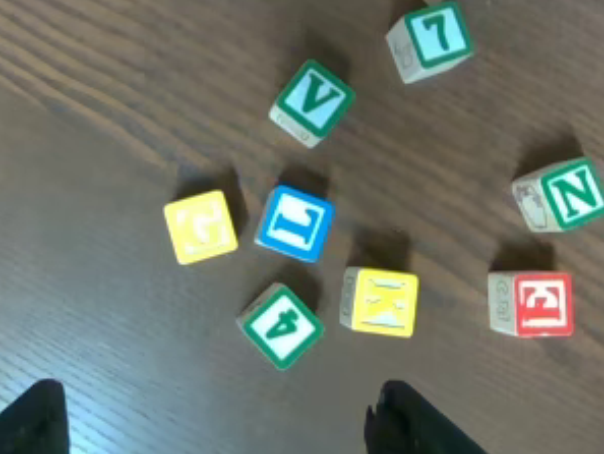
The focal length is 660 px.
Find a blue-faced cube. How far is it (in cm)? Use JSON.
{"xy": [297, 214], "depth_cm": 32.3}
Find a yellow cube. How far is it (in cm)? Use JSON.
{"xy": [198, 216], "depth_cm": 32.2}
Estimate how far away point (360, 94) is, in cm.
36.1
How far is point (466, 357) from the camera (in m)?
0.350
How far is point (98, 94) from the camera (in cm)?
35.6
